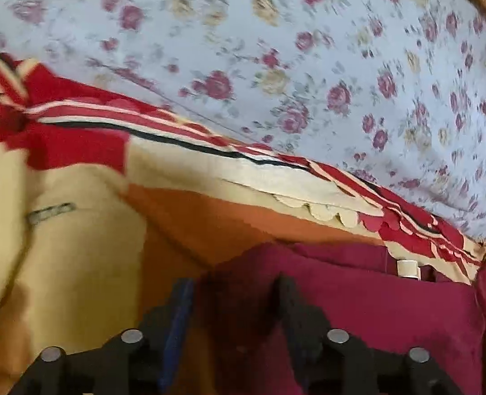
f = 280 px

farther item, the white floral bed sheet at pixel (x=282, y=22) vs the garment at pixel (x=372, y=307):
white floral bed sheet
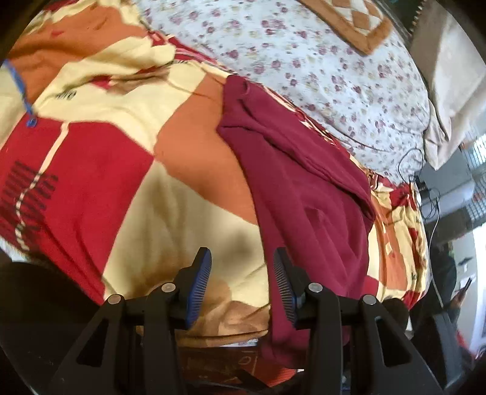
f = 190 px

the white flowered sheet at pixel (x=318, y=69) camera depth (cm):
40
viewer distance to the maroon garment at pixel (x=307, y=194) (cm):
25
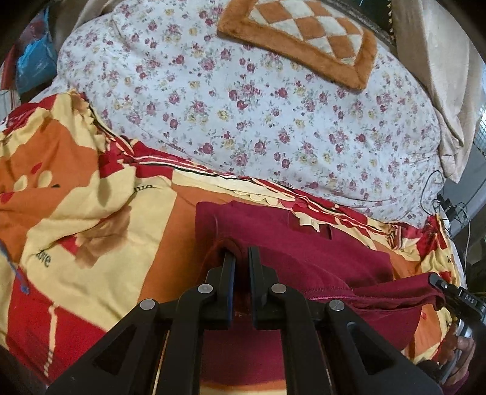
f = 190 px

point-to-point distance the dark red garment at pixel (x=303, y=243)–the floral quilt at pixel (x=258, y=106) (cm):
30
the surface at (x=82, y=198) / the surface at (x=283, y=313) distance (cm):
27
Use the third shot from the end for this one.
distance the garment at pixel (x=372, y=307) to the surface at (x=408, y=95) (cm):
22
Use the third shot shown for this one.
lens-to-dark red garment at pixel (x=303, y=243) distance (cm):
28
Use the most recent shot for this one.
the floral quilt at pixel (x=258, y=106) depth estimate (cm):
37
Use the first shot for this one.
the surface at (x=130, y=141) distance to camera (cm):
20
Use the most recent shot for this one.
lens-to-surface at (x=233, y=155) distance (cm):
39
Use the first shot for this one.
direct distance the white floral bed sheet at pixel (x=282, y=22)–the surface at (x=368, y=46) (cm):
9
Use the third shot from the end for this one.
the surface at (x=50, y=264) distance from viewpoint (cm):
12
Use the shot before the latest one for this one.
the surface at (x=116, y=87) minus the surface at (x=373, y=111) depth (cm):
-30
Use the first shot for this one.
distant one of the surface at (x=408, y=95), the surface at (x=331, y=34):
surface at (x=408, y=95)
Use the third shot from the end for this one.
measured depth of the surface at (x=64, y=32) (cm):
17
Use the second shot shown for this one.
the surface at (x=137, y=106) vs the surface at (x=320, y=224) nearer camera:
surface at (x=137, y=106)
